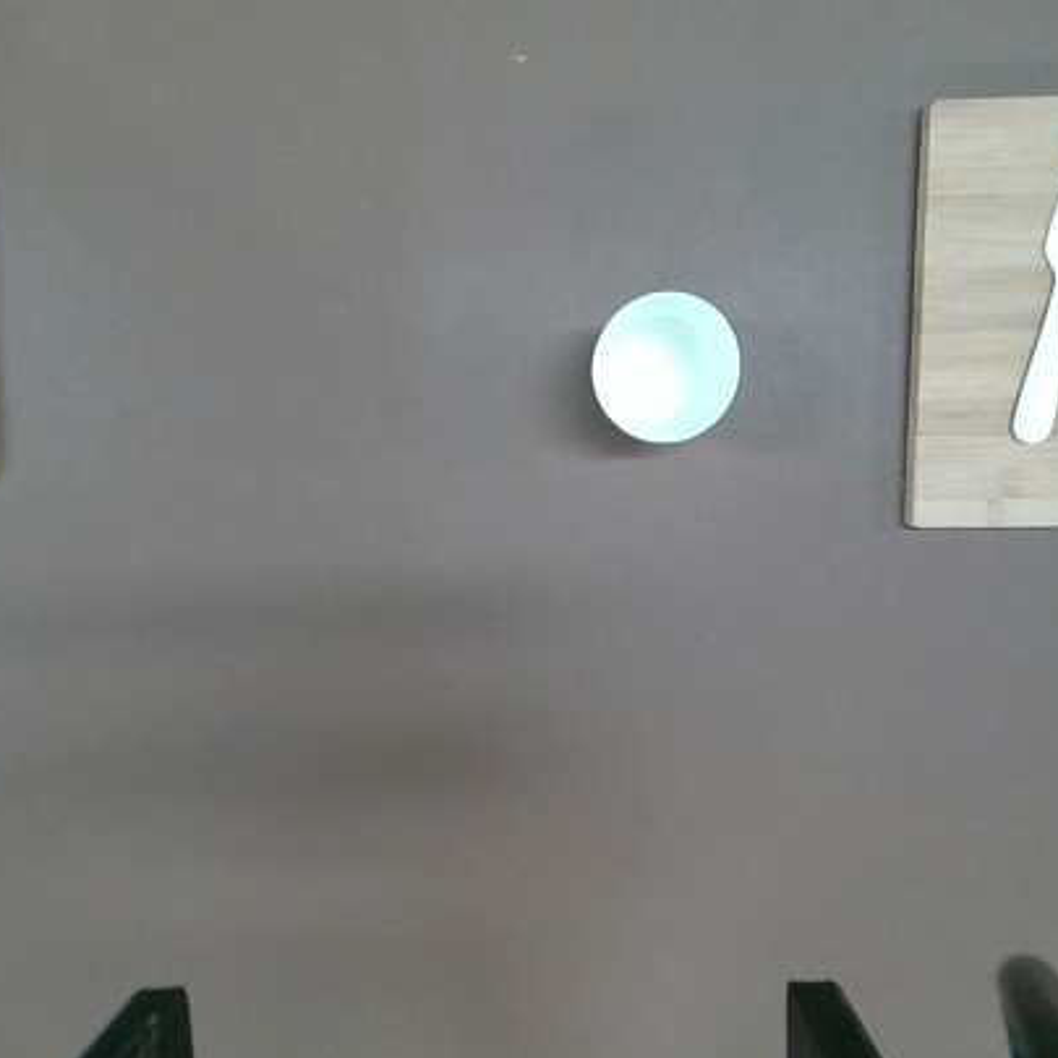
Does the white round cup at 667,353 fit in 5 cm of space side to side? Yes or no?
=> No.
Distance of the white round cup at 667,353 from the lens (centimetres)? Round it. Just the number.
=> 56
